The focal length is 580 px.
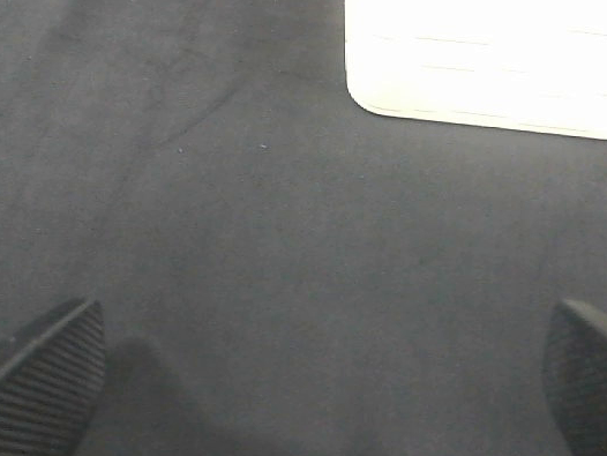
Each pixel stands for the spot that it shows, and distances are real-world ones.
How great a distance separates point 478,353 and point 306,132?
183 millimetres

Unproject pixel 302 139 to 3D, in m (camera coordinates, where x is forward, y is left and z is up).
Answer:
(0.398, 0.000, 0.062)

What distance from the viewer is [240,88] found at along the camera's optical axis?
0.417 meters

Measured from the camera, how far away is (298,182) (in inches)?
14.98

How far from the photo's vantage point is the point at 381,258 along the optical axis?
0.355 m

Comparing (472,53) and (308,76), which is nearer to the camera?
(472,53)

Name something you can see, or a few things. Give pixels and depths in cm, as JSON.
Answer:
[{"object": "cream bin", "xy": [511, 30], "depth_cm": 32.4}]

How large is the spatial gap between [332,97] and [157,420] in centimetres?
24.2

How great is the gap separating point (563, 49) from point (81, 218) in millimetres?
308

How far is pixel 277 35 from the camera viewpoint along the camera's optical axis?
444 millimetres

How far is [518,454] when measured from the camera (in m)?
0.302

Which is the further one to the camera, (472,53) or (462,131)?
(462,131)

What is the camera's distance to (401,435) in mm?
306

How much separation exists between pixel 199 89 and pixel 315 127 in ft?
0.292

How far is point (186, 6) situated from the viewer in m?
0.452

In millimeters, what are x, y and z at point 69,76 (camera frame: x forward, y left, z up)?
(414, 166, 108)

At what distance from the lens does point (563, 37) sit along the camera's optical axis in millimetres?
323
